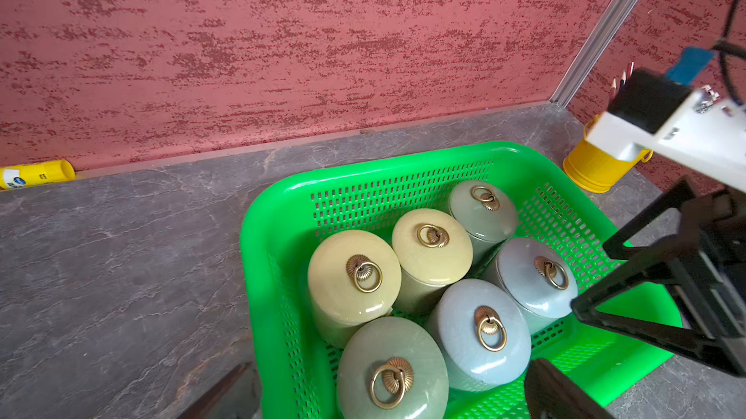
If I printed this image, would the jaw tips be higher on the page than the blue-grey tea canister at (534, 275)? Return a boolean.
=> False
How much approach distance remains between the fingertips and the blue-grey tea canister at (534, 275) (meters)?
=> 0.151 m
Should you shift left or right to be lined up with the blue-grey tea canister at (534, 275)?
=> Right
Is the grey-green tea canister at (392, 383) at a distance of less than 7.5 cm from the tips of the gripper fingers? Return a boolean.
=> False
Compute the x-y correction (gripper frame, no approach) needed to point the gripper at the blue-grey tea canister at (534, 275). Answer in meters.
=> 0.136 m right / 0.079 m down
